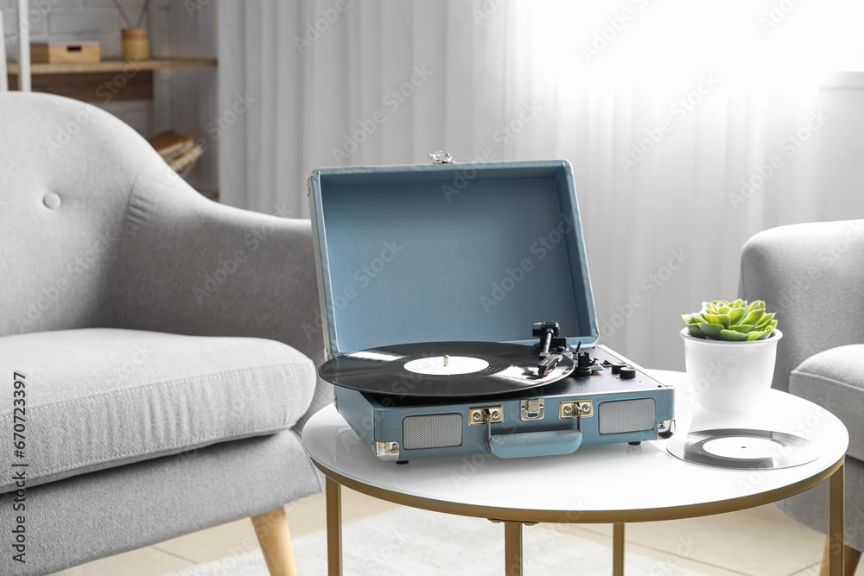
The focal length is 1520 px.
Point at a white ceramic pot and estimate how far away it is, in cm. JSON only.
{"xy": [729, 371], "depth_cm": 187.0}
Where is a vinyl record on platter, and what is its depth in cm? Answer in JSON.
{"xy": [442, 370], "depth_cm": 177.1}
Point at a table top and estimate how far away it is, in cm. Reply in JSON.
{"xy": [592, 470], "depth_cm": 169.0}
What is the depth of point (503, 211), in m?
2.052
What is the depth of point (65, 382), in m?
2.107
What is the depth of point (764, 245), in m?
2.375
